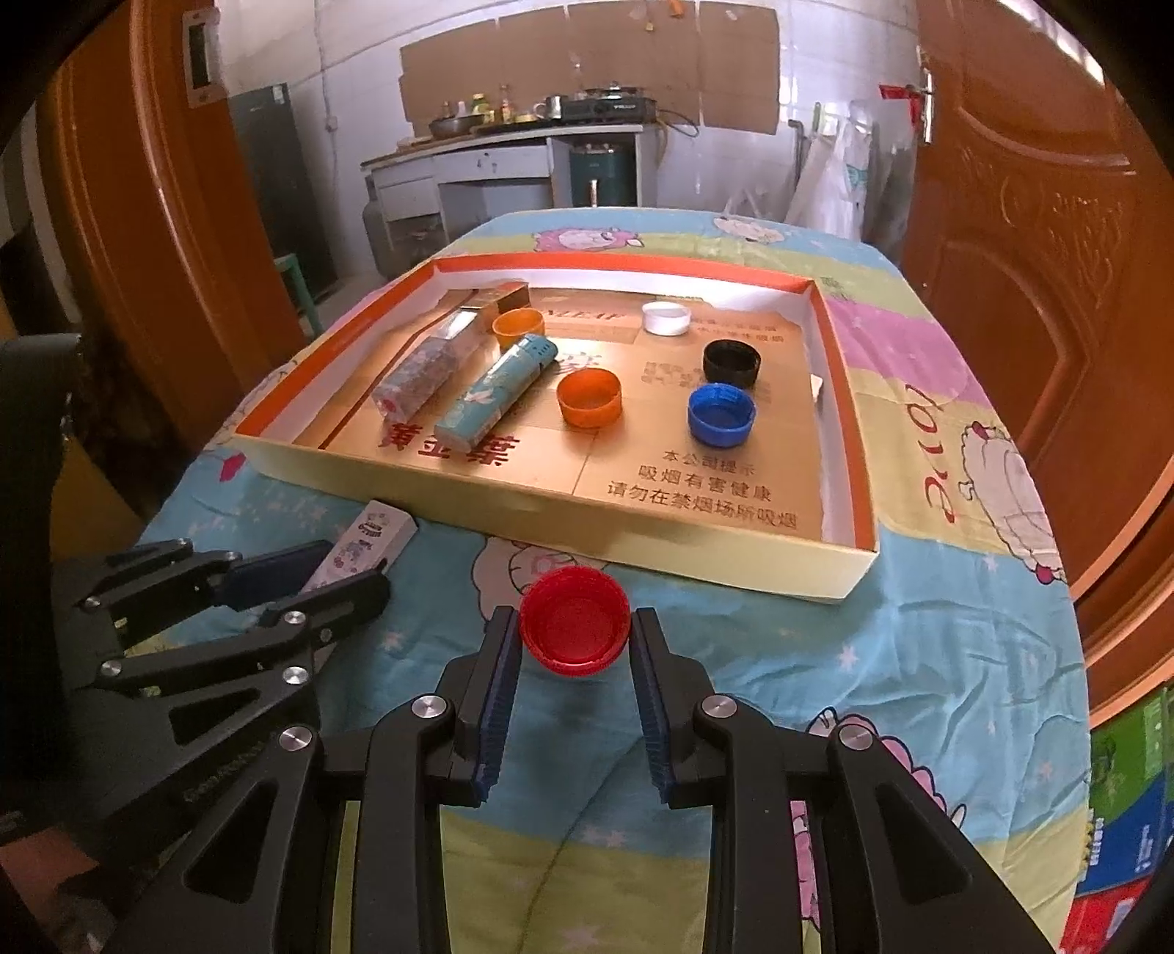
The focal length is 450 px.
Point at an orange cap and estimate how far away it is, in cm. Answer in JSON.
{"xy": [588, 395], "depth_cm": 21.5}
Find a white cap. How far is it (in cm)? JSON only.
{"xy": [666, 319], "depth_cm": 24.7}
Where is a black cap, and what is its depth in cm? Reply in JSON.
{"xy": [727, 362], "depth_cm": 22.5}
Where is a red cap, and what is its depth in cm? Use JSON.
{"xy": [572, 617], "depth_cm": 12.6}
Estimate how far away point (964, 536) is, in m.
0.15
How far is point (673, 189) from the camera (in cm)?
160.7
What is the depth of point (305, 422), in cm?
24.2
